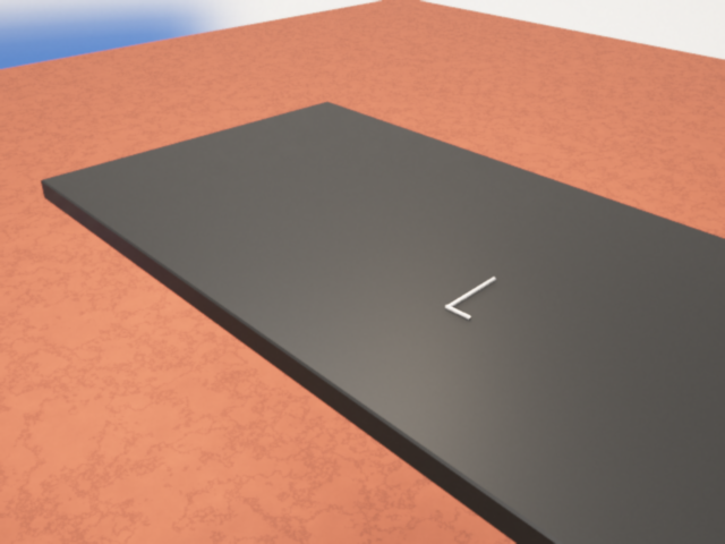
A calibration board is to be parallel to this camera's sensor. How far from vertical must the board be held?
About 30 deg.

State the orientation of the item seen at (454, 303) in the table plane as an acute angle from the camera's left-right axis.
About 46 deg.

